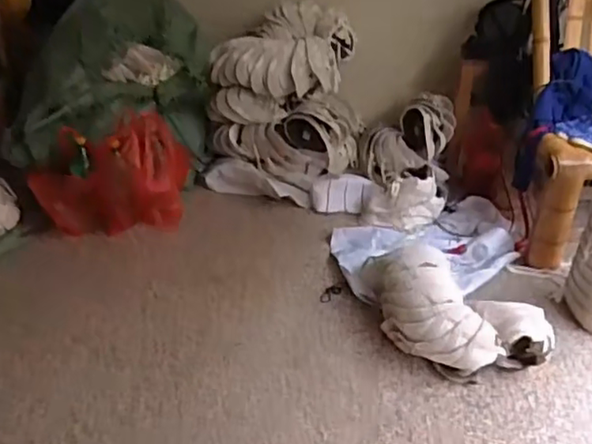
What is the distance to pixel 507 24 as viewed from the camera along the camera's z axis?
6.117 feet

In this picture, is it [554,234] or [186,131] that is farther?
[186,131]

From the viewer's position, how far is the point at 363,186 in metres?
1.825

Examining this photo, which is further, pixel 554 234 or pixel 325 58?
pixel 325 58

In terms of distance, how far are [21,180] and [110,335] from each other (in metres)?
0.672

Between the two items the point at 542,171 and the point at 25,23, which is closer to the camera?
the point at 542,171

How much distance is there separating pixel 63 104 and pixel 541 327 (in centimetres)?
131.6

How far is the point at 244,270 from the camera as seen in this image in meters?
1.549

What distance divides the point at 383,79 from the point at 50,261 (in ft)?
4.200

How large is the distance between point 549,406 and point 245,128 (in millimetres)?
1173

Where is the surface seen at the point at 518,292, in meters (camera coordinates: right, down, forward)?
(0.528, 0.167, 1.459)

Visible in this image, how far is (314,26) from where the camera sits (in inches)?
76.53

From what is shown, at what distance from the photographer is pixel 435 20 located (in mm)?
2140

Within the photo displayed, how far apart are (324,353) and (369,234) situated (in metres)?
0.458

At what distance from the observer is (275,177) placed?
1863 millimetres

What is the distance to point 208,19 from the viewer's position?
7.927 ft

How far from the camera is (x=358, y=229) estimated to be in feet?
5.466

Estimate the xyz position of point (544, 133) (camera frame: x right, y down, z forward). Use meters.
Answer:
(0.634, -0.226, 1.581)

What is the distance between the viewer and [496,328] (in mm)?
1228

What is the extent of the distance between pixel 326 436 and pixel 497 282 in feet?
2.101

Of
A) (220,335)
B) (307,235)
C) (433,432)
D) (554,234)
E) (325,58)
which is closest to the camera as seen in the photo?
(433,432)

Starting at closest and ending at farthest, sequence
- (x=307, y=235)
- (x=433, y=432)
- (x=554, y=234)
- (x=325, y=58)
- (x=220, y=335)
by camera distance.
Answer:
(x=433, y=432) < (x=220, y=335) < (x=554, y=234) < (x=307, y=235) < (x=325, y=58)

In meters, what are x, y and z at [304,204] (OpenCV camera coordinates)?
(0.025, -0.052, 1.811)
